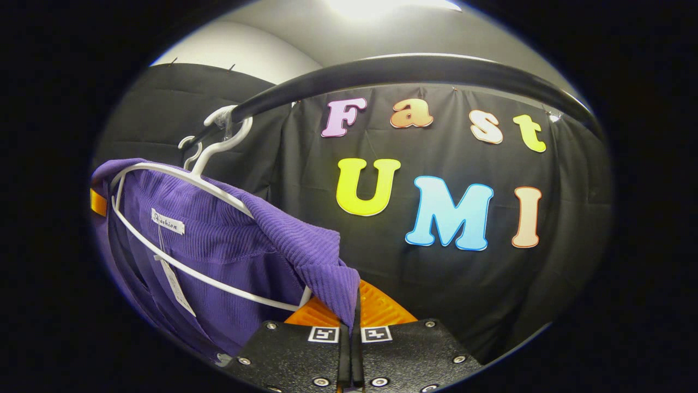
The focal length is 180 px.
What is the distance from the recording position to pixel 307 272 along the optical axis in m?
0.10

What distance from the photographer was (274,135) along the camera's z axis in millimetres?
1090

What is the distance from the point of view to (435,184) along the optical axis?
66.0 cm

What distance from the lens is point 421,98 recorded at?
776 millimetres

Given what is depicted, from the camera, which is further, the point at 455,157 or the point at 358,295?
the point at 455,157

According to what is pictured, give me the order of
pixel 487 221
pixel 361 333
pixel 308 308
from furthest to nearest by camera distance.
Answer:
1. pixel 487 221
2. pixel 308 308
3. pixel 361 333

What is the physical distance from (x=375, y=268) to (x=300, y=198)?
1.919 ft

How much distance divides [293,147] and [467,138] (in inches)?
39.83

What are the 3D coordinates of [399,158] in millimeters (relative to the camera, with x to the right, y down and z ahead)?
(230, -222, 765)

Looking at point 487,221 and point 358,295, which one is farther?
point 487,221

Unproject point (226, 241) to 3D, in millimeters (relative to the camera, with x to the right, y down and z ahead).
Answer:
(-139, 52, 156)

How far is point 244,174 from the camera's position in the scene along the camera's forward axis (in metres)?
1.04

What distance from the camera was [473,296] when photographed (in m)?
0.51

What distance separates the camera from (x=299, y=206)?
0.95 meters

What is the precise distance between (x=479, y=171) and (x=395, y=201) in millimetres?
415

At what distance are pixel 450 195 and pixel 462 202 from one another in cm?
5.9

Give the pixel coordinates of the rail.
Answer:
[415, 67]

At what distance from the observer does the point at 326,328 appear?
0.07 m
